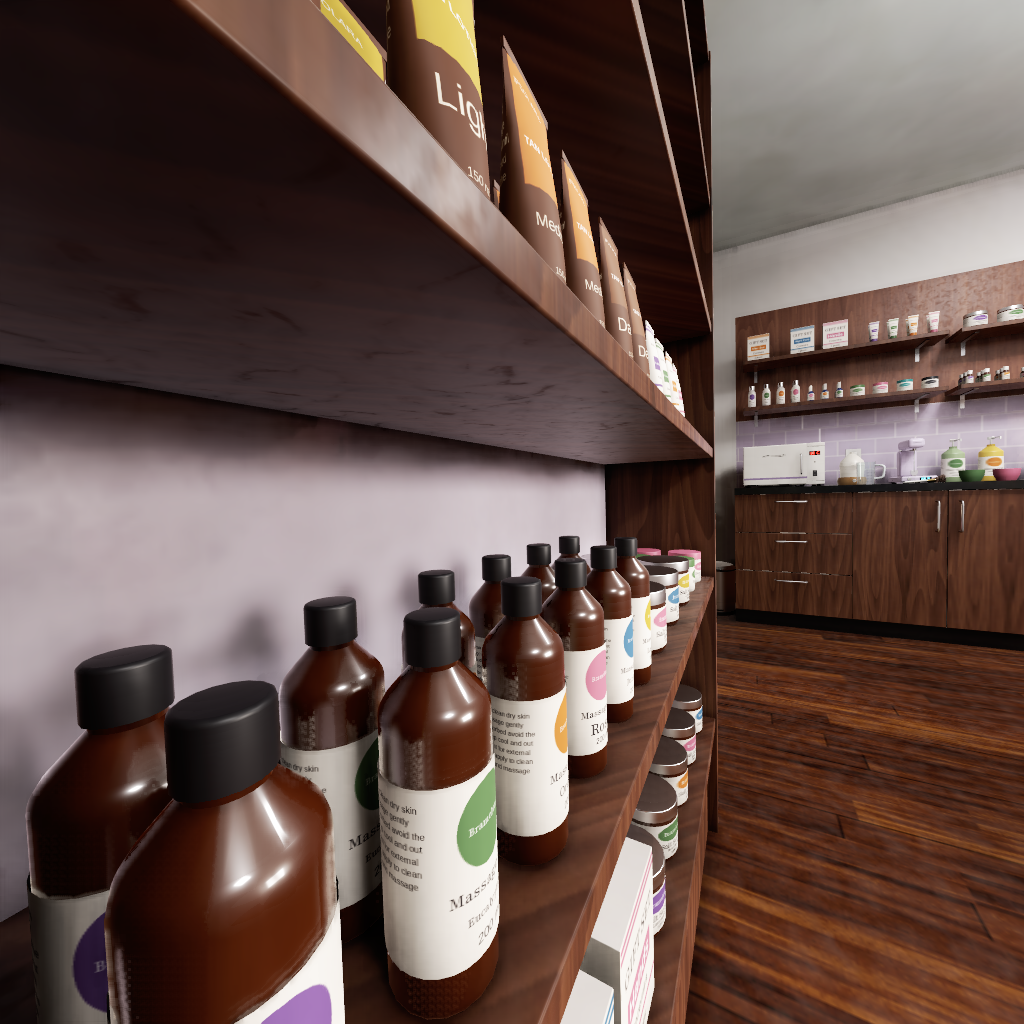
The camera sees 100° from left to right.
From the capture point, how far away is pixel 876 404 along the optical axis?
9.255 feet

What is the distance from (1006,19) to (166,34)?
3134 millimetres

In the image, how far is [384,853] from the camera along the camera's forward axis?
185mm

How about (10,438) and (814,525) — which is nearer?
(10,438)

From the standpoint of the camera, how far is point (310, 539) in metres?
0.388

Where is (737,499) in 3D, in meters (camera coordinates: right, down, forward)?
(1.441, -0.080, 2.731)

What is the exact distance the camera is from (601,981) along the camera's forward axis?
1.281ft

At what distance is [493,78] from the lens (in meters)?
0.387

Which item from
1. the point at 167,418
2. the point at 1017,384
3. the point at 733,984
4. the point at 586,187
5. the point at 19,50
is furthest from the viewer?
the point at 1017,384

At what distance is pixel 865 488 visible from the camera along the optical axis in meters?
2.403

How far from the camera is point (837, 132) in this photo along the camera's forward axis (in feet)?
7.123

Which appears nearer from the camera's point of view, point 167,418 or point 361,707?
point 361,707

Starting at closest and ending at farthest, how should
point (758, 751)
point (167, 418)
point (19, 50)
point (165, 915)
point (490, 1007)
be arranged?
point (19, 50)
point (165, 915)
point (490, 1007)
point (167, 418)
point (758, 751)

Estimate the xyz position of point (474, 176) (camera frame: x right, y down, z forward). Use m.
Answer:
(-0.016, -0.144, 0.183)

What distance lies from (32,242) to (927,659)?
3.095m

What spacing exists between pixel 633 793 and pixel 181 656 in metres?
0.340

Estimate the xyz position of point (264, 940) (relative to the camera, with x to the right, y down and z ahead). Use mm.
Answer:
(-59, 102, 102)

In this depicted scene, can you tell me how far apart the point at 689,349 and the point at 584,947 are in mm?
1131

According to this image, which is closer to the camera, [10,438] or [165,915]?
[165,915]

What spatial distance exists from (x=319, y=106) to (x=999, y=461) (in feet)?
12.036

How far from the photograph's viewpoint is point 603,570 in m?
0.412

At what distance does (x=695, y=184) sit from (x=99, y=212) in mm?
1179

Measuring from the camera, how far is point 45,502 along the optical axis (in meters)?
0.242
